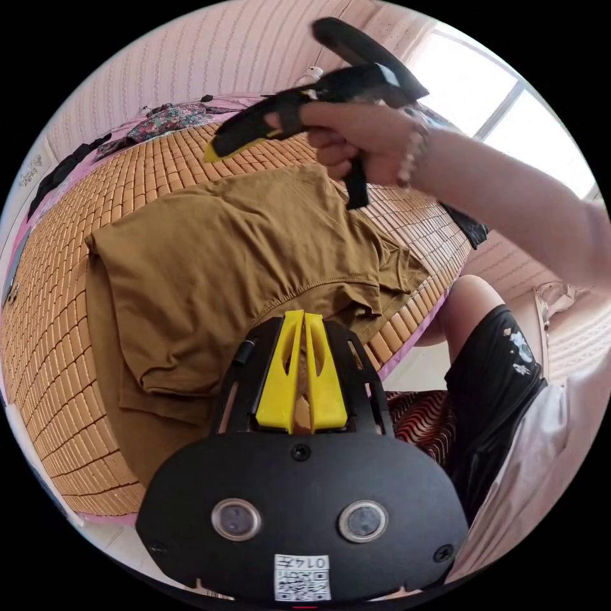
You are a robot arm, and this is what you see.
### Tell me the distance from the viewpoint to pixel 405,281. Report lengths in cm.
25.7 cm

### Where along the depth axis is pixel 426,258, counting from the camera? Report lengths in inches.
12.3 in

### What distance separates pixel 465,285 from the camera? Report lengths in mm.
336 mm

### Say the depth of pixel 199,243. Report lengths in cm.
18.9 cm

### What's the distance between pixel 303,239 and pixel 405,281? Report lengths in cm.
16.9 cm

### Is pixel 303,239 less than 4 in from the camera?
No

